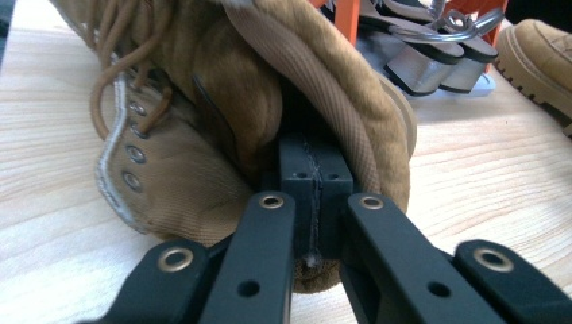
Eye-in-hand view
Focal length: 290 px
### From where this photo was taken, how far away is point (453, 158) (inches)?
Around 11.6 inches

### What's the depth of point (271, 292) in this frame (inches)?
Around 2.0 inches

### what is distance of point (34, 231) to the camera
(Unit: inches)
Around 6.1 inches

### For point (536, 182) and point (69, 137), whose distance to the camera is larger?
Point (536, 182)

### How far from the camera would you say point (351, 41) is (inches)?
Around 11.5 inches

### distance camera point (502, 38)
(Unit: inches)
Around 17.6 inches

